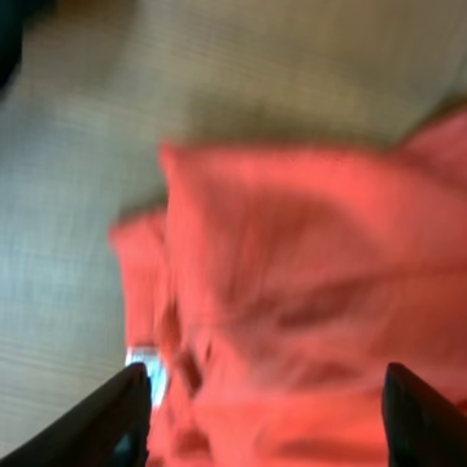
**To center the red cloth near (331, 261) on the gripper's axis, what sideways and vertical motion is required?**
The gripper should go 3 cm to the right and 3 cm down.

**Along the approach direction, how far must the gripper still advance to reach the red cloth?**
11 cm in the pointing direction.

